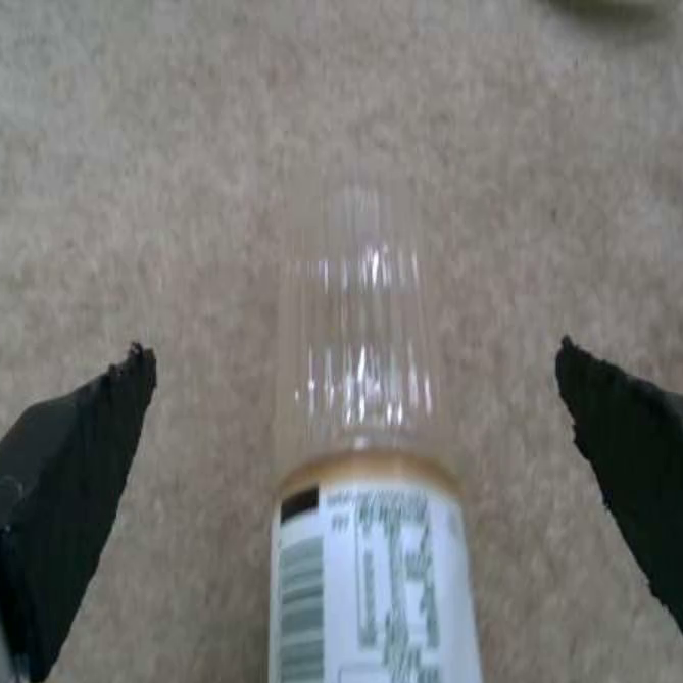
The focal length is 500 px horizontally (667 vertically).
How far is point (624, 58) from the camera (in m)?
0.295
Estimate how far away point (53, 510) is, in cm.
8.0
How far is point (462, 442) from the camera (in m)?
0.180
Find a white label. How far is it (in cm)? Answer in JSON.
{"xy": [371, 593], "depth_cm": 10.9}
